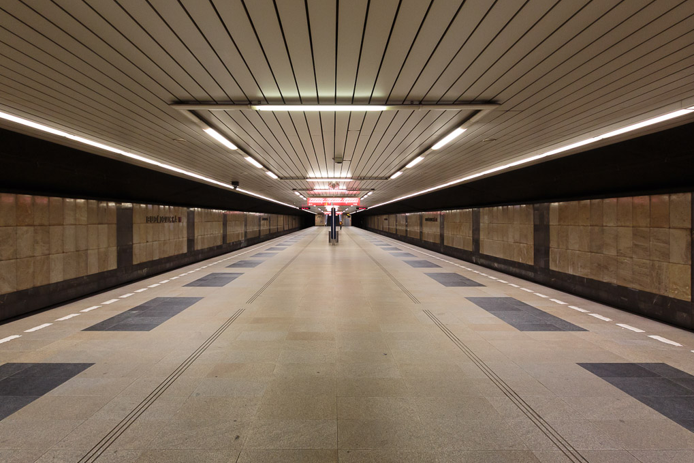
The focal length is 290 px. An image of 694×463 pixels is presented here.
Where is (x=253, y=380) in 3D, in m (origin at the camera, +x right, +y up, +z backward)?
(-1.09, -1.71, -3.33)

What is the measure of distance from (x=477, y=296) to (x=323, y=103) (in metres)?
6.04

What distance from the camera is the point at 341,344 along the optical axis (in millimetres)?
4371

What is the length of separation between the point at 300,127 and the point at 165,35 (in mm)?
2750

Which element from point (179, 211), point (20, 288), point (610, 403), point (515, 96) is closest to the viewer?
point (610, 403)

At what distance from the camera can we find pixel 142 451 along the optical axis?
7.47 feet

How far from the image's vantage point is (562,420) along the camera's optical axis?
2.86 m

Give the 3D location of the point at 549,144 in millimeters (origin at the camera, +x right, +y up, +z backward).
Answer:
(4174, 1812, -6303)

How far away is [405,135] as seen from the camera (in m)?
5.87

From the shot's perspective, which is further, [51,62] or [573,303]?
[573,303]

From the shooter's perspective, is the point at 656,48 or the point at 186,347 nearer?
the point at 656,48

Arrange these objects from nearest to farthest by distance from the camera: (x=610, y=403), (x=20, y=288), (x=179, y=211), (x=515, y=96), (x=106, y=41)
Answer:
(x=106, y=41), (x=610, y=403), (x=515, y=96), (x=20, y=288), (x=179, y=211)

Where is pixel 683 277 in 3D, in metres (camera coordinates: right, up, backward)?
(6.09, -0.83, -5.69)

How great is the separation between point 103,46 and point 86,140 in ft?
12.5

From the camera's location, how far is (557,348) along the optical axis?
4.47 m

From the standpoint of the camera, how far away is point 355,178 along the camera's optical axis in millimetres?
12074

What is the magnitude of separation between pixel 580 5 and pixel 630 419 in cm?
365

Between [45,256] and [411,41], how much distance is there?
825 centimetres

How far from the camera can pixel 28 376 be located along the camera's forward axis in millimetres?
3317

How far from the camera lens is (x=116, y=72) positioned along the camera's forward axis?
3170 millimetres

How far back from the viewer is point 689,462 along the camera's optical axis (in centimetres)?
242

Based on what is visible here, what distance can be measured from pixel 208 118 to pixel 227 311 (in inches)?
147

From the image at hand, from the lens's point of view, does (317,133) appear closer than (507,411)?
No
